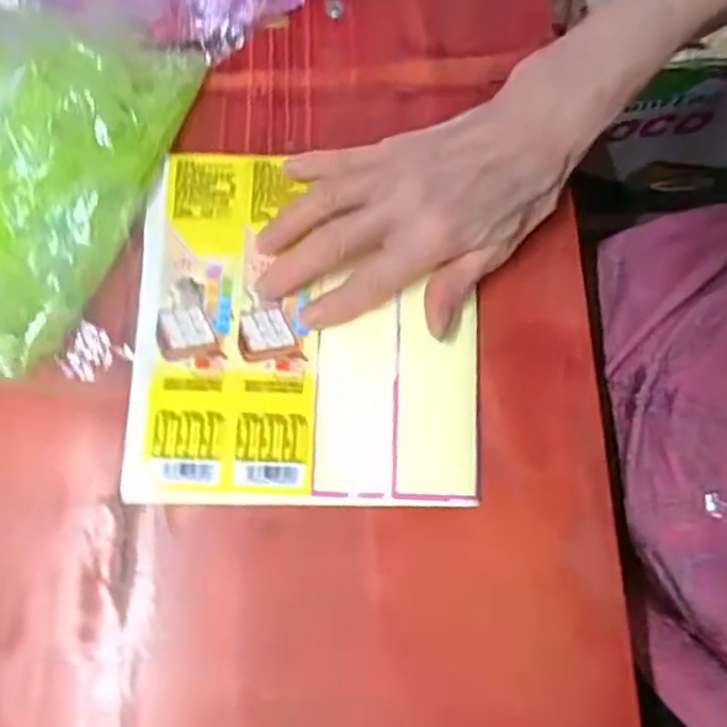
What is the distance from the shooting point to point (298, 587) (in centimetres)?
32.5

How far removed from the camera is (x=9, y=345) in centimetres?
29.1

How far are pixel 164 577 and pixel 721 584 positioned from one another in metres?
0.268

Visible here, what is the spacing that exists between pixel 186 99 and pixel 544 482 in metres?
0.268

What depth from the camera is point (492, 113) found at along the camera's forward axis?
1.074 feet

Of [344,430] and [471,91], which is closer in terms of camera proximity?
[344,430]

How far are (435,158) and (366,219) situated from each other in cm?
4.2

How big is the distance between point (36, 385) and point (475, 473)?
216mm

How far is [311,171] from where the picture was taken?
13.89 inches

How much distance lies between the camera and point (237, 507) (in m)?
0.331

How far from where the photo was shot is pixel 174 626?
0.321 m

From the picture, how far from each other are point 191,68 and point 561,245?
8.45 inches

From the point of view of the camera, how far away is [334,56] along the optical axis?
0.391 m

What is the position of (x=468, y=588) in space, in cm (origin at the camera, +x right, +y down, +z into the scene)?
(4.9, 10.4, 32.3)

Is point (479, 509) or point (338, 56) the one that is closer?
point (479, 509)

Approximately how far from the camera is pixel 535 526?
0.327 meters

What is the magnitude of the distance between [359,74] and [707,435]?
25.6cm

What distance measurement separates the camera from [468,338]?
1.104ft

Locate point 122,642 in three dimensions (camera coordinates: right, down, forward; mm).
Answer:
(-110, 128, 319)

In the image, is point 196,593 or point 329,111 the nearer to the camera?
point 196,593

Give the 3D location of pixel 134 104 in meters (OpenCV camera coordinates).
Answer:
(-0.116, -0.132, 0.354)
